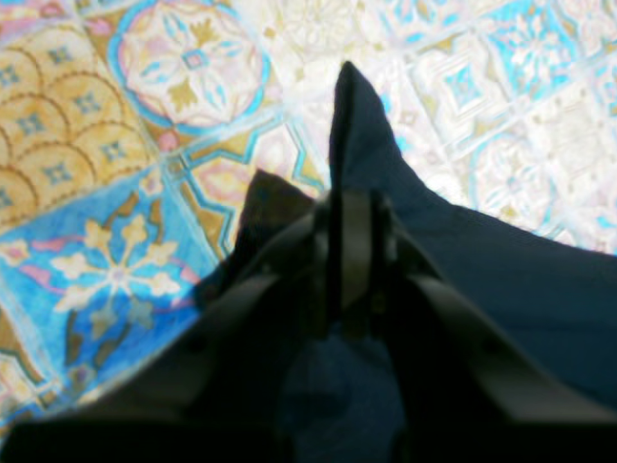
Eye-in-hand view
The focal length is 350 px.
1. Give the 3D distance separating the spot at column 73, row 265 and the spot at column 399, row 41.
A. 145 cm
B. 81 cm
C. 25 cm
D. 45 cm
C
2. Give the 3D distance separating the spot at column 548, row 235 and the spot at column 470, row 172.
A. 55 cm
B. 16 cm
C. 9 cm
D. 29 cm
C
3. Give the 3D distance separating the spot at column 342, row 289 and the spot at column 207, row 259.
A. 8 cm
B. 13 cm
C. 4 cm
B
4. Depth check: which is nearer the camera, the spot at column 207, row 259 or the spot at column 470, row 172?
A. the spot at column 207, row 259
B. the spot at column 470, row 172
A
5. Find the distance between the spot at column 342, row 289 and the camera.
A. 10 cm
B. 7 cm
A
